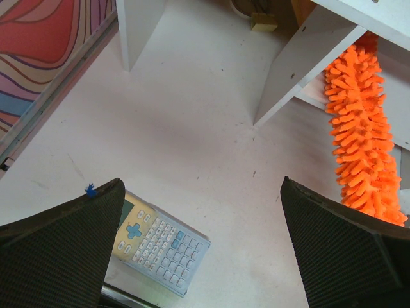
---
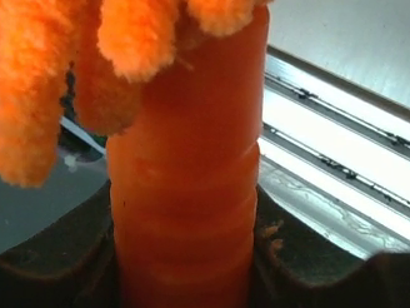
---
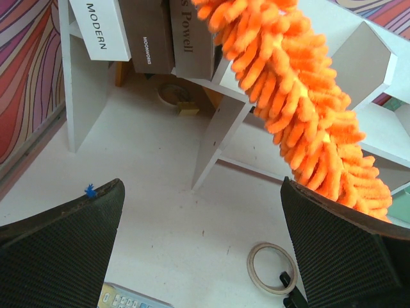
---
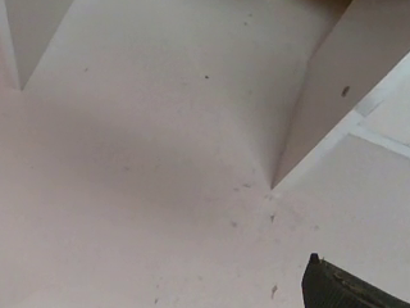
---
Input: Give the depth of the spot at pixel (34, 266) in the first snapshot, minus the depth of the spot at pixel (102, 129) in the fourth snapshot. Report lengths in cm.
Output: -36.4 cm
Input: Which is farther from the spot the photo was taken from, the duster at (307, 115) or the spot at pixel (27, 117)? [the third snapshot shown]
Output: the spot at pixel (27, 117)
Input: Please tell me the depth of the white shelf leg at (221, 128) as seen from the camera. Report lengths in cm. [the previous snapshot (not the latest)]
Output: 43.5 cm
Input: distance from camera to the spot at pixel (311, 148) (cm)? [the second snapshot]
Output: 29.3 cm
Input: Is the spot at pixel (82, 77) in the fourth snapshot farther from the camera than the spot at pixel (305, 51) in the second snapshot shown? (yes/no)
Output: yes
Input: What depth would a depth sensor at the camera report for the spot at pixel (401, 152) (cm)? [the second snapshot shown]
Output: 26.6 cm
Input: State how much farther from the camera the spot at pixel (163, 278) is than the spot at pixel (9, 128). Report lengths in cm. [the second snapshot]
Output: 2.6 cm
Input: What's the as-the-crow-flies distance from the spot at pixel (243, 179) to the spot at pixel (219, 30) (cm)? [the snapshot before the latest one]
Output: 44.9 cm
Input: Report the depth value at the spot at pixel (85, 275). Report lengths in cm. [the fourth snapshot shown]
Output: 37.9 cm
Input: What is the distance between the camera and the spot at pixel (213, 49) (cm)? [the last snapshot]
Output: 50.1 cm
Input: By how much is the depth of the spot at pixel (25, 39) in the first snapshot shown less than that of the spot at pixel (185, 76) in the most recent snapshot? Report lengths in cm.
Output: 13.1 cm
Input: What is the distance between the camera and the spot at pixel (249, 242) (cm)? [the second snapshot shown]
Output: 8.7 cm
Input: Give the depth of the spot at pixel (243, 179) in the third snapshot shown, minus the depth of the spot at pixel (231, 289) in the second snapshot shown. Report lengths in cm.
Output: 49.4 cm
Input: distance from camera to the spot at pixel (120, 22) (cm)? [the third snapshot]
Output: 23.1 cm
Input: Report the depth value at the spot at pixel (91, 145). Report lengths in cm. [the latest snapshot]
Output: 42.8 cm
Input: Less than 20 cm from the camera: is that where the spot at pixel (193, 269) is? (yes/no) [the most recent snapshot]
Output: no
